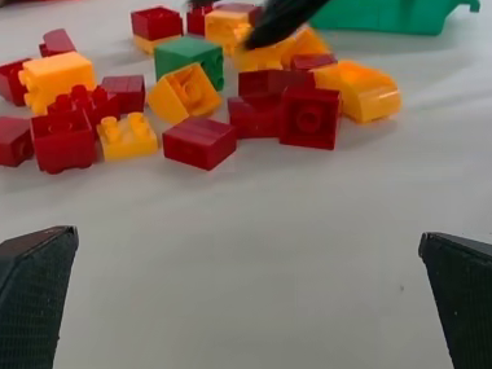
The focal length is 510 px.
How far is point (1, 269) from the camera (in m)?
0.073
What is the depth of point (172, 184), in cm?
27.9
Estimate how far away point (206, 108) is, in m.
0.346
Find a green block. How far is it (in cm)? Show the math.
Position in the image: (180, 52)
Edge pixels: (154, 54), (223, 66)
Span in pixels = sqrt((223 - 154)^2 + (66 - 54)^2) = 70 px
Physical span ≈ 5.0 cm
Distance from the camera = focal length * physical span / span in pixels = 510 * 5.0 / 70 = 36.4 cm
